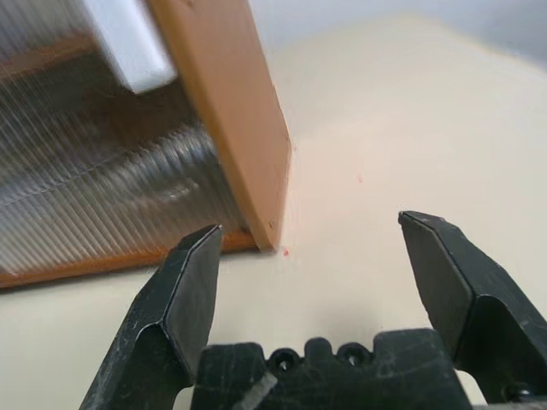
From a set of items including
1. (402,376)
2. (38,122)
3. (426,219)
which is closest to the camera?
(402,376)

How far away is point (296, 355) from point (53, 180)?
195 millimetres

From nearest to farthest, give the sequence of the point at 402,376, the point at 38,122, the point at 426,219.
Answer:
the point at 402,376, the point at 426,219, the point at 38,122

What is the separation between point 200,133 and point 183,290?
113mm

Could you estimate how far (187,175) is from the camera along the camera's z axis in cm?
18.7

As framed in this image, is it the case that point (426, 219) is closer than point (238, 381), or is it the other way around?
point (238, 381)

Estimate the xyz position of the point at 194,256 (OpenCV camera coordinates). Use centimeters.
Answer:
(-1.9, 1.3, 8.3)

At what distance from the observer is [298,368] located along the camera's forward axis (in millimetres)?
60

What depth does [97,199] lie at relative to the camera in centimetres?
20.2

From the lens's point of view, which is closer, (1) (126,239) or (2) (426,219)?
(2) (426,219)

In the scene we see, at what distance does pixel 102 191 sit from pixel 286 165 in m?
0.142

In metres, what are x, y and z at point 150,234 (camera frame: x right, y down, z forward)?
(-0.076, 0.019, 0.213)

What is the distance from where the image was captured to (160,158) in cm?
18.3

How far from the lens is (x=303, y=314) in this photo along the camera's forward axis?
0.157 metres

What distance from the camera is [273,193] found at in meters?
0.233

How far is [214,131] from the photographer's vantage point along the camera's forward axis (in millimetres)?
163

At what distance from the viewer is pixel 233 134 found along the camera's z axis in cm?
17.7

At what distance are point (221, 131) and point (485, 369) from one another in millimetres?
137

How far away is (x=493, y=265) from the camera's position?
70 millimetres

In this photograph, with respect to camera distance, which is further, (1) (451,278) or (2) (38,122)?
(2) (38,122)

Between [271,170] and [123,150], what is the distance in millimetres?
98

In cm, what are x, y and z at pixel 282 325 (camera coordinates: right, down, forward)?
(0.5, 5.6, 15.5)

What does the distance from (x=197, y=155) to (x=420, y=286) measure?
128 mm
